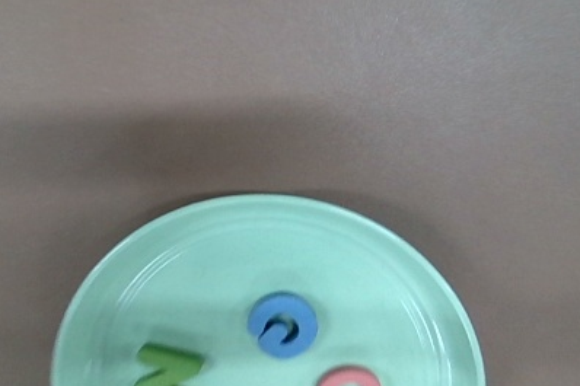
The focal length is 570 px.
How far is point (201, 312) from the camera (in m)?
0.272
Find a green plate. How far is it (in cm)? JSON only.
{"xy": [421, 329], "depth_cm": 26.4}
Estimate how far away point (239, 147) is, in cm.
25.4
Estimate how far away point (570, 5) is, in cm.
22.8
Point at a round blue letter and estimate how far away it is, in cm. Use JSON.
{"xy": [281, 324], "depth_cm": 26.6}
